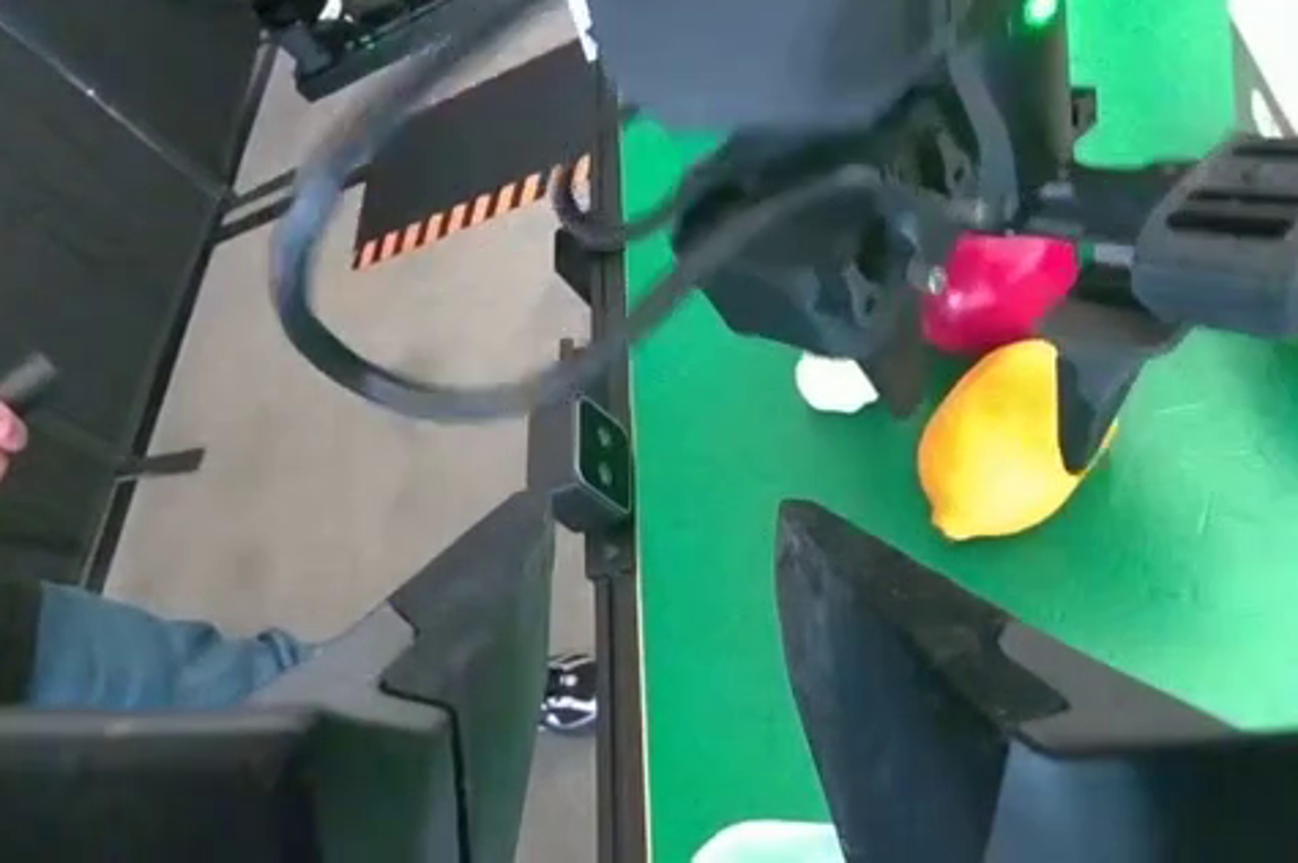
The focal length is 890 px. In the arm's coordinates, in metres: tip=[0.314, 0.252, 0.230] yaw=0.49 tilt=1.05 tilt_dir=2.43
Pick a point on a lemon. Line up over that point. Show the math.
Lemon: pixel (996, 479)
Where the gripper would land: (1021, 790)
Offset right in the picture ~ 0.020 m, ignoring height (the point only appears left of the landing spot because of the viewpoint)
Offset up in the picture ~ 0.086 m
Picture right, in the arm's axes = (cos(yaw), sin(yaw)) = (cos(0.49), sin(0.49)) = (0.882, 0.471)
Picture up, in the arm's axes = (-sin(yaw), cos(yaw)) = (-0.471, 0.882)
Move = offset right * picture right + offset up * picture up = 0.020 * (0.882, 0.471) + 0.086 * (-0.471, 0.882) = (-0.023, 0.085) m
Target = tip + move = (0.314, 0.252) + (-0.023, 0.085) = (0.291, 0.337) m
Distance to move = sqrt((-0.023)**2 + 0.085**2) = 0.088 m
Lined up already (within 0.02 m)? 0.088 >= 0.02, so no
